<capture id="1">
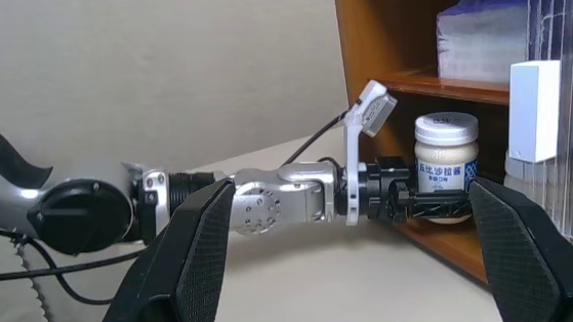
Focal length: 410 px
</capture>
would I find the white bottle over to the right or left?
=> Right.
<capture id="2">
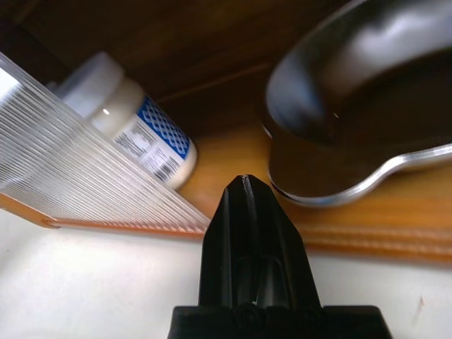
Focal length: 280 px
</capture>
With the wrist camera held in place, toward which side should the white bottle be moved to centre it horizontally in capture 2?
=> Right.
